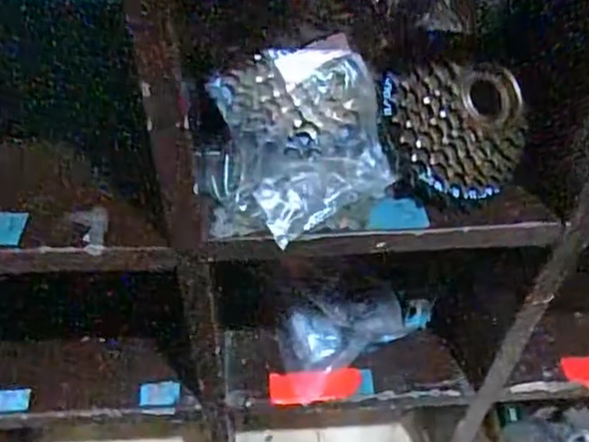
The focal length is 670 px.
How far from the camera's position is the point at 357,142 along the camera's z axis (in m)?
0.372

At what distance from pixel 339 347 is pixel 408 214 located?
0.649ft

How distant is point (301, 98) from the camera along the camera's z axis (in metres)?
0.354

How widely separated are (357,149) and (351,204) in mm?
31

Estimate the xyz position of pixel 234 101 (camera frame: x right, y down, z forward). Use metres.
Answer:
(-0.033, -0.065, 0.367)

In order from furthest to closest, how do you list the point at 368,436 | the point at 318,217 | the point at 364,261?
the point at 368,436 → the point at 364,261 → the point at 318,217

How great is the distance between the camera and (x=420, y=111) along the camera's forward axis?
1.205 ft

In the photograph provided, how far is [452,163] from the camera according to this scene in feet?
1.212

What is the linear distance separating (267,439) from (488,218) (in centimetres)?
42.9

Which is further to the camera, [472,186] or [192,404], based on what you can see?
[192,404]

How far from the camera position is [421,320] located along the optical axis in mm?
587

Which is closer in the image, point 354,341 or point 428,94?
point 428,94

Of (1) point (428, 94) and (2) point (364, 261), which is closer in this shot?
(1) point (428, 94)

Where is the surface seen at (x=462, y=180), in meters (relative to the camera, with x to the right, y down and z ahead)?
(0.094, -0.023, 0.376)

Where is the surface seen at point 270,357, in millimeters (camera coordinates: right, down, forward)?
(-20, 116, 571)

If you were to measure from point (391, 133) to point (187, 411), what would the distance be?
0.293 meters

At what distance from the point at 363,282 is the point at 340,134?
0.188 m

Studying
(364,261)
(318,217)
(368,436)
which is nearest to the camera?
(318,217)

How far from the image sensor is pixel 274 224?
1.169 feet

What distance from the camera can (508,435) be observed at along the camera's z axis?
615 mm

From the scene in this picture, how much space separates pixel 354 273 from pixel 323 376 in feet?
0.289

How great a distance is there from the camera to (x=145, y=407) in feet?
1.750

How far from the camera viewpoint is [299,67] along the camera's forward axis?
1.144ft
